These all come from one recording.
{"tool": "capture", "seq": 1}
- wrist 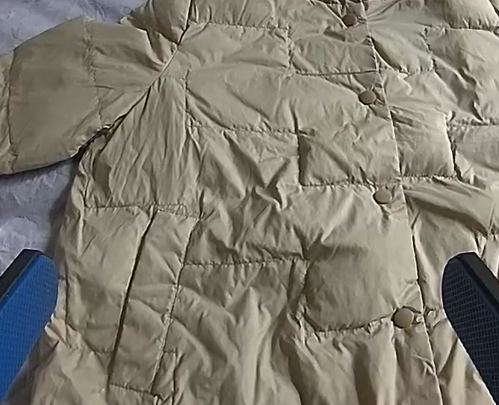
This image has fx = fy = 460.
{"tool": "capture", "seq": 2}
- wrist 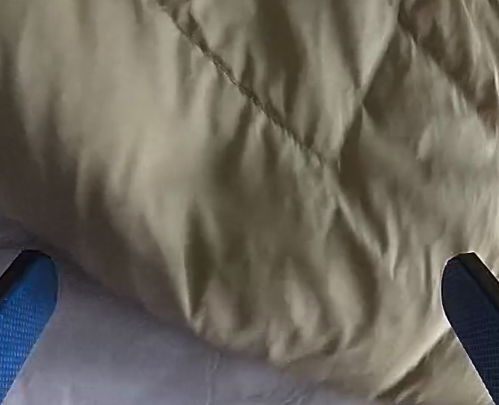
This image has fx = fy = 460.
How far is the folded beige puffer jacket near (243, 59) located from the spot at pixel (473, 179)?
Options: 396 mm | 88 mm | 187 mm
88 mm
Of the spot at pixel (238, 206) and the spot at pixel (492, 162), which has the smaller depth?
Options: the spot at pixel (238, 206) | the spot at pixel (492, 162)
the spot at pixel (238, 206)
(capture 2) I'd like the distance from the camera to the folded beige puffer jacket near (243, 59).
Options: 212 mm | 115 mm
115 mm
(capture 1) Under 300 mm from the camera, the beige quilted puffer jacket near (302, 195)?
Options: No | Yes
No
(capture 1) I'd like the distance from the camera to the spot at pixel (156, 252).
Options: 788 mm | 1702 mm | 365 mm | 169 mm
365 mm
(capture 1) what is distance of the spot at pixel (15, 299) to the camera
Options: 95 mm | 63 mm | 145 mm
95 mm
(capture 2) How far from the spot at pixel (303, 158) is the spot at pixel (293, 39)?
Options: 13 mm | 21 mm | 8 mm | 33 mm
33 mm
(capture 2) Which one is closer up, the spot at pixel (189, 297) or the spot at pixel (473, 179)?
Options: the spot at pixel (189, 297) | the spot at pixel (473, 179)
the spot at pixel (189, 297)
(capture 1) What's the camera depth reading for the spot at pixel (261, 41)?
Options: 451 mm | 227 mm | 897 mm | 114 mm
451 mm
